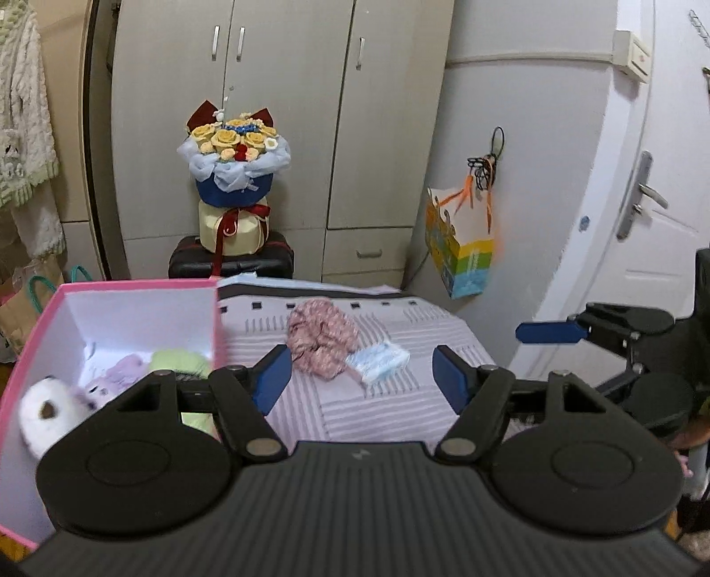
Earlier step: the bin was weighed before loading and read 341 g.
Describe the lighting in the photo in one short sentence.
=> The room is evenly lit with soft, fairly bright light.
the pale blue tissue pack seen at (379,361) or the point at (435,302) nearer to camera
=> the pale blue tissue pack seen at (379,361)
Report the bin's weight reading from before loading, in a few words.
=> 341 g
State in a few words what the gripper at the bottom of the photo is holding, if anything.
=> Nothing; the jaws are empty.
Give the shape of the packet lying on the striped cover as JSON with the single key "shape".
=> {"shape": "rectangular"}
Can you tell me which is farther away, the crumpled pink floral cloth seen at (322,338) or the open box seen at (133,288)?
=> the crumpled pink floral cloth
